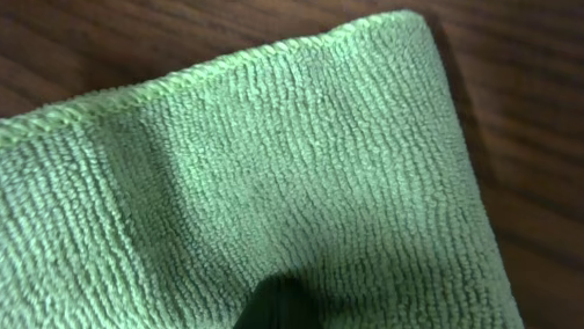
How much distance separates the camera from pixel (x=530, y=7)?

0.108 meters.

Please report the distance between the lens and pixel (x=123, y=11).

0.123 meters.

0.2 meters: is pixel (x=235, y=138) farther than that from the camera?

No.

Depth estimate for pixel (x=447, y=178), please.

0.093 meters.

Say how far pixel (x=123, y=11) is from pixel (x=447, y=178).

0.113 meters.

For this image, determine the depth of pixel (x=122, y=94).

0.105 meters.

